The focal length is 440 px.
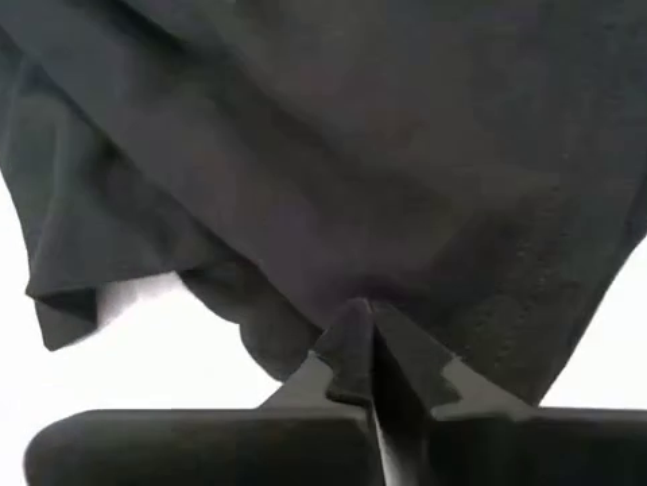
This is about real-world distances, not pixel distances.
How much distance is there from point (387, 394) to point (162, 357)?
128 millimetres

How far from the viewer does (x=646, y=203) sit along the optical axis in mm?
139

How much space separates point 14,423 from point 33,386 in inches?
0.67

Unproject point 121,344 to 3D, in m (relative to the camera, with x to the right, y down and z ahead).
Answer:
(-0.087, 0.044, 0.189)

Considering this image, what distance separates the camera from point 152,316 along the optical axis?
187mm

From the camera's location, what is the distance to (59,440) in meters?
0.035

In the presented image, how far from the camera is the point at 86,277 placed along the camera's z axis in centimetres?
18.4

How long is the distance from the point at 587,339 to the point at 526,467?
4.61 inches

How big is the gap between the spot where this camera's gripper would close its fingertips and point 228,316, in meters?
0.082

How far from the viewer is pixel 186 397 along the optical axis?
0.171 metres

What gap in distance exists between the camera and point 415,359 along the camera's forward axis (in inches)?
2.87

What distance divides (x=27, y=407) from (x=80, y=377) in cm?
3.1

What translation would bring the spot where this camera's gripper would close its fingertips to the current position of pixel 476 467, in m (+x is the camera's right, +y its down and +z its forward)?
(0.005, 0.004, -0.064)

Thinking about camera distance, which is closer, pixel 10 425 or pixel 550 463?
pixel 550 463

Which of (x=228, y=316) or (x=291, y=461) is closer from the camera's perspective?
(x=291, y=461)

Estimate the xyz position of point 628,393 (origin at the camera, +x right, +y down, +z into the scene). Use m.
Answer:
(0.089, 0.044, 0.125)

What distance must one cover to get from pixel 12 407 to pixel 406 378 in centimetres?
20.9

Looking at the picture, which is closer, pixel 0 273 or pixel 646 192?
pixel 646 192

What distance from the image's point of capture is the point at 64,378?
7.63 inches

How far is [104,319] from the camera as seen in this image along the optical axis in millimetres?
195

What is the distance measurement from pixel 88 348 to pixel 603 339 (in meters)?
0.201

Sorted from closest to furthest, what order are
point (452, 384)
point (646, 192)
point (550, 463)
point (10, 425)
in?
point (550, 463), point (452, 384), point (646, 192), point (10, 425)

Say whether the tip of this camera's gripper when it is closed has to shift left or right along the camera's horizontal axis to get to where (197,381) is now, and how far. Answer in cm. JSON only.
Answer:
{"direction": "left", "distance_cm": 6.0}

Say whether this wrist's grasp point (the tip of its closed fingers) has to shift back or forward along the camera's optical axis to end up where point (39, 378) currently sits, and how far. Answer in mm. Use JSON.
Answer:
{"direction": "forward", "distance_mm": 89}

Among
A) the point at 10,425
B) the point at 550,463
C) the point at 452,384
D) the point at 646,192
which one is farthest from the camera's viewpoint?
the point at 10,425

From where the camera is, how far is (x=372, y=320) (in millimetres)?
91

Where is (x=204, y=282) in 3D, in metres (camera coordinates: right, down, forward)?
(-0.049, 0.016, 0.180)
